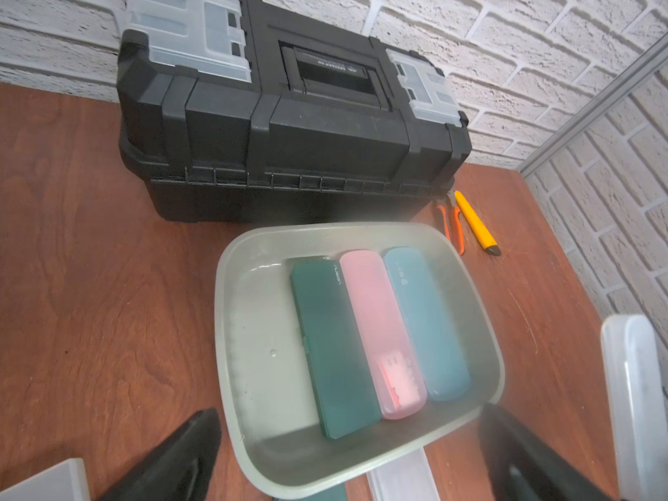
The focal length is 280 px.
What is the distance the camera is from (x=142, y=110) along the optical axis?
0.246 metres

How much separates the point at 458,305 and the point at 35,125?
61.6 cm

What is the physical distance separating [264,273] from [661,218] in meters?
0.782

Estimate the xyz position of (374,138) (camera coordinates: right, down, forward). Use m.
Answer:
(0.047, -0.119, 0.321)

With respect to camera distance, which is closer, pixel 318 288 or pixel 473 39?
pixel 318 288

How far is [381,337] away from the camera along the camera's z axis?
14.86 inches

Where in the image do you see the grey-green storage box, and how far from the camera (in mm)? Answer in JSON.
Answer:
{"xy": [234, 347], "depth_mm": 324}

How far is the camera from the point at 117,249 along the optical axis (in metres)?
0.343

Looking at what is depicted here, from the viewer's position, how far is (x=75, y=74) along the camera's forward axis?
41.0cm

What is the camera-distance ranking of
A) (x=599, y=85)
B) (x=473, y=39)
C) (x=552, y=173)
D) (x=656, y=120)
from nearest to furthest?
1. (x=473, y=39)
2. (x=656, y=120)
3. (x=599, y=85)
4. (x=552, y=173)

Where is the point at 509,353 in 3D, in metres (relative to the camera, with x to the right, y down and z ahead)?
(0.300, 0.165, 0.455)

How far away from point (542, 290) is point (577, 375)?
6.22 inches

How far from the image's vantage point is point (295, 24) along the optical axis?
0.347m

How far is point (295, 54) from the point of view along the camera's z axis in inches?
12.59

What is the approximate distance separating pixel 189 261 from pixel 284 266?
4.54 inches

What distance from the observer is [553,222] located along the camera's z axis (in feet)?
2.365

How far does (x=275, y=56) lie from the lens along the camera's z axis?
30.5 cm

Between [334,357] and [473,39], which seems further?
[473,39]
